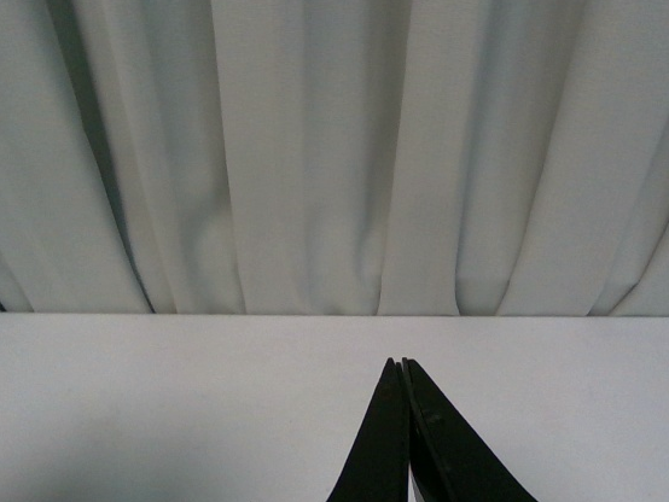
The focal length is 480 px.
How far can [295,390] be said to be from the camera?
43.7 cm

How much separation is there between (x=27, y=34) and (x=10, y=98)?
5.4 centimetres

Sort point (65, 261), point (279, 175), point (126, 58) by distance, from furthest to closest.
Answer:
point (65, 261) → point (279, 175) → point (126, 58)

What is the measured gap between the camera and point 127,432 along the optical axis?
1.318 ft

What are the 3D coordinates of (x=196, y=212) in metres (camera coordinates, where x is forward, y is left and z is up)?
(0.447, 0.127, 0.035)

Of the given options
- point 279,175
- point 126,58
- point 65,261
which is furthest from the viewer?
point 65,261

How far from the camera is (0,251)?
0.49m

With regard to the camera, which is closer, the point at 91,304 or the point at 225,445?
the point at 225,445

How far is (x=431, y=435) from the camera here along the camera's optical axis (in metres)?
0.07

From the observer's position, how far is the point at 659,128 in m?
0.36

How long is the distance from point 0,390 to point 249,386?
9.07 inches

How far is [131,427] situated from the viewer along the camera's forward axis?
405 millimetres

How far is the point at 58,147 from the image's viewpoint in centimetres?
40.5

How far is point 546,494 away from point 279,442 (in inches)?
8.17

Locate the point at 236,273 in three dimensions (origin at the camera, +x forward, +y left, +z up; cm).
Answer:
(49.7, 10.1, -2.3)

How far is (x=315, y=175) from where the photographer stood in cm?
40.8

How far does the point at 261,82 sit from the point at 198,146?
0.293ft

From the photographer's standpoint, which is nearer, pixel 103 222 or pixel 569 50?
pixel 569 50

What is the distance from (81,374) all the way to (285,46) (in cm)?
35.5

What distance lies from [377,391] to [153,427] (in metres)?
0.38

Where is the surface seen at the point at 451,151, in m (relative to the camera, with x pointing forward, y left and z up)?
(0.378, -0.092, 0.078)

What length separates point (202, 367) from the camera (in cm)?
46.3

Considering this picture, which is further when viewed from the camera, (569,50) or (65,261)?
(65,261)
